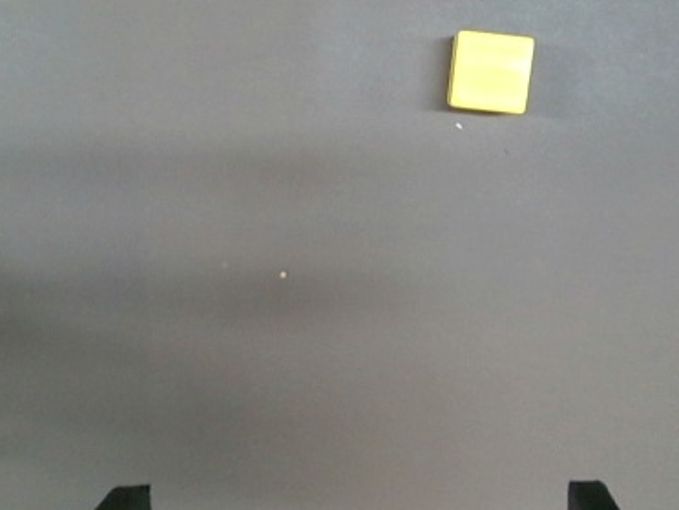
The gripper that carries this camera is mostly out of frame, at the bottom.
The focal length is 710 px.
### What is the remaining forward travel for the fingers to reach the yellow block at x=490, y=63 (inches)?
12.4 in

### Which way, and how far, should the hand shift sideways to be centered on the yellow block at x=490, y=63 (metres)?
Right by 0.067 m

